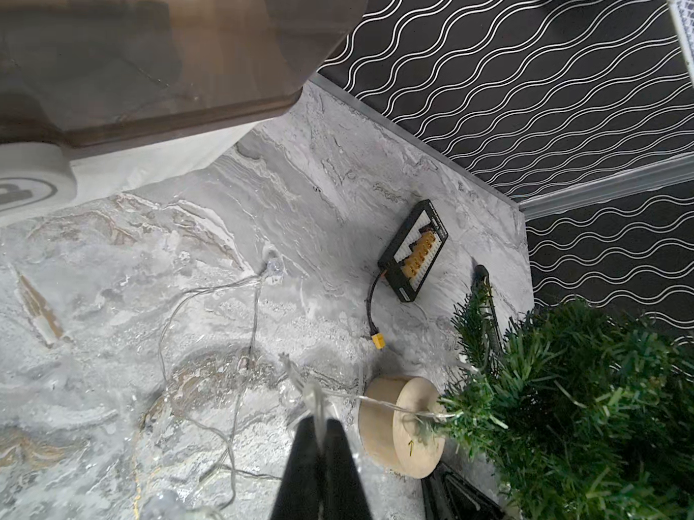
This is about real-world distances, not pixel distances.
Query: If I drew a straight line from pixel column 336, row 252 to pixel column 146, row 64, how long would it be?
Result: 30.4 centimeters.
Query: How far is pixel column 106, row 291 from where the picture was taken?
Result: 24.5 centimeters.
Query: camera distance: pixel column 118, row 48 less than pixel column 179, row 288? (Y/N)
Result: Y.
Query: How far apart, point to point, are pixel column 106, row 291 and pixel column 437, row 159?
Result: 53.9 centimeters.
Query: How far is pixel column 179, row 288 from pixel column 643, row 289?
Result: 82.2 centimeters.
Query: What depth would a depth sensor at the camera report for pixel column 437, row 159?
Result: 61.6 centimeters.
Query: Tell me which of pixel column 336, row 252 and pixel column 643, row 289 sits nearer to the lens.
Result: Pixel column 336, row 252.
